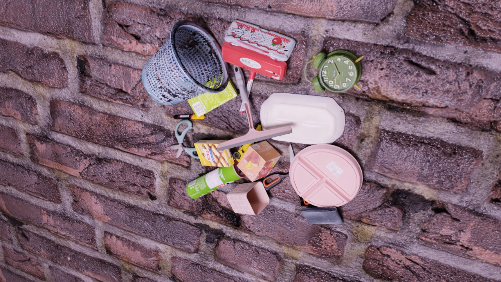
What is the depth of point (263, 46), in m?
1.01
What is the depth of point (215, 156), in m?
1.20
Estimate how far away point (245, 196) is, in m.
1.20
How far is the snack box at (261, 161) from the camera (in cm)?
116.1
